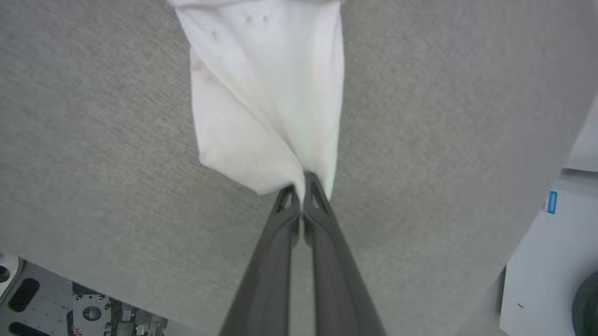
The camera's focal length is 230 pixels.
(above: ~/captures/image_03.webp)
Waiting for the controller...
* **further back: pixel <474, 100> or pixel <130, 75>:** pixel <474, 100>
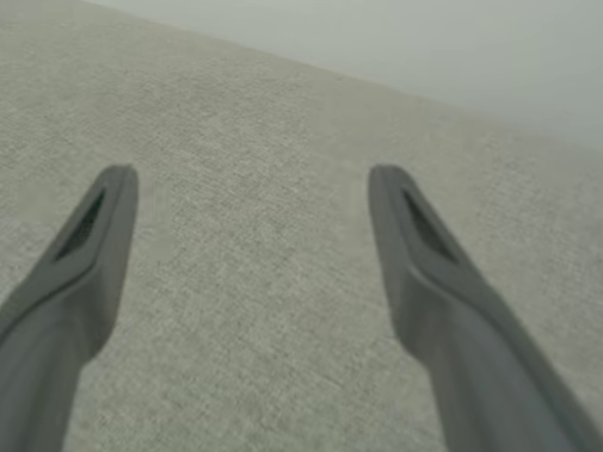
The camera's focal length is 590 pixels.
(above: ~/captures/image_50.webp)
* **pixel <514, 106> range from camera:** 20in
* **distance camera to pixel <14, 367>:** 3in
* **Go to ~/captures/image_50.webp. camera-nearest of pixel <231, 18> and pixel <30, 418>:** pixel <30, 418>
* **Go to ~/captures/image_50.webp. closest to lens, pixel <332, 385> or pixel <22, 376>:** pixel <22, 376>
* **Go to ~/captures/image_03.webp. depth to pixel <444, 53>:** 6in
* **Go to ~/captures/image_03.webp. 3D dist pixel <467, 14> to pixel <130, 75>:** 8in
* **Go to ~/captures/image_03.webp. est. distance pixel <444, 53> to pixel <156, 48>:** 7in
